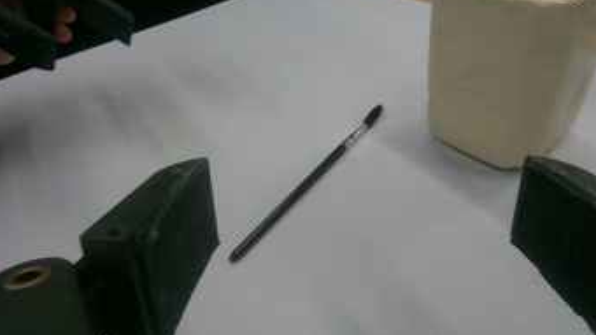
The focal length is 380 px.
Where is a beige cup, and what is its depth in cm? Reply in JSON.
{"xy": [519, 28], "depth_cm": 18.2}
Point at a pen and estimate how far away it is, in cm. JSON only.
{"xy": [370, 120], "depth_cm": 29.8}
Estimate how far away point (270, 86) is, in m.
0.36
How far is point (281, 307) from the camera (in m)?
0.20
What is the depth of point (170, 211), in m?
0.08
